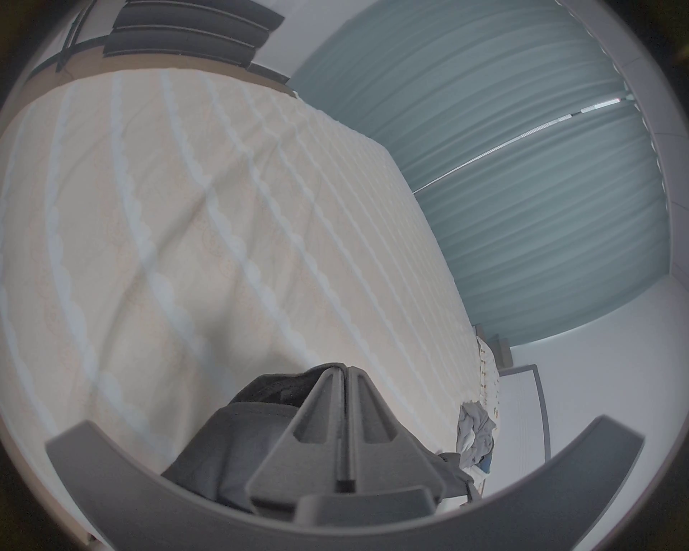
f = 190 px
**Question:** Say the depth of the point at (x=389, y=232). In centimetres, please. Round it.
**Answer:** 48 cm

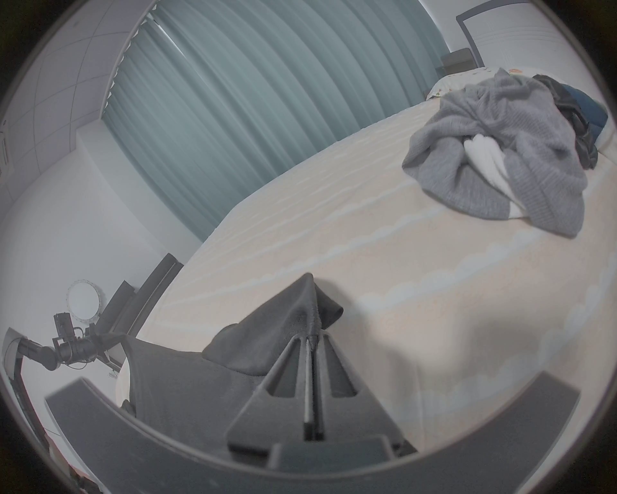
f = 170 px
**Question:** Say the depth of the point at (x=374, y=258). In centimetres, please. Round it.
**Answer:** 15 cm

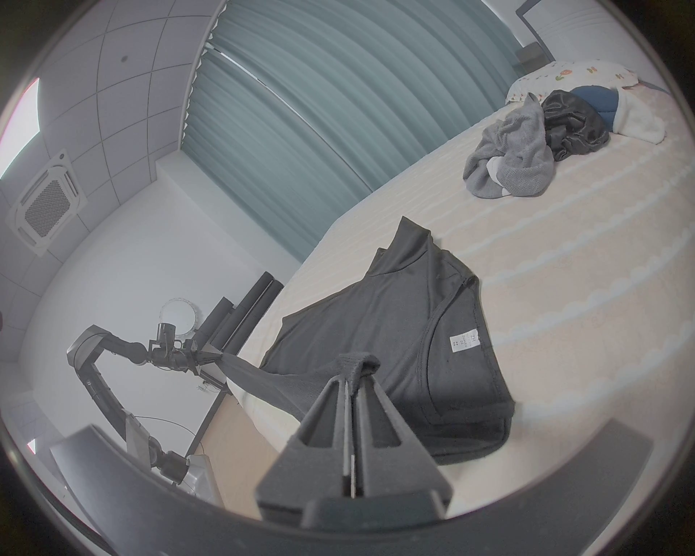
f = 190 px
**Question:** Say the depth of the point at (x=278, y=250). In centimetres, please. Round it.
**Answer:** 267 cm

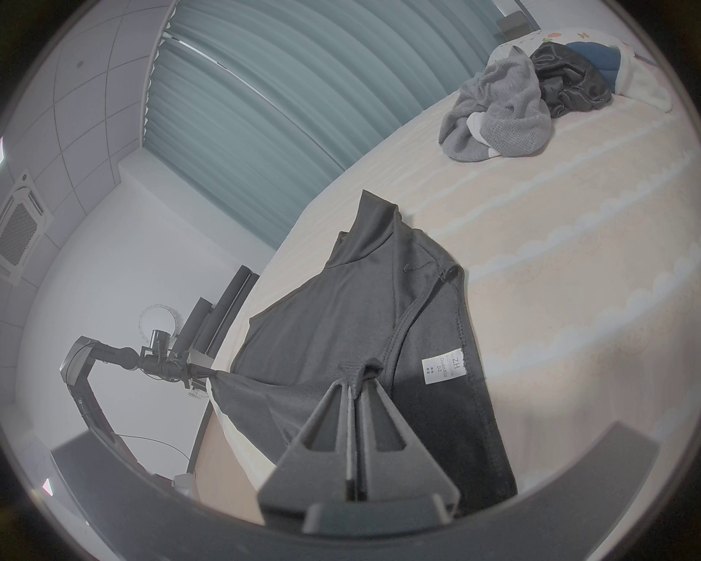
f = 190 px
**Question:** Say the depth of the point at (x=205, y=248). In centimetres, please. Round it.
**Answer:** 205 cm

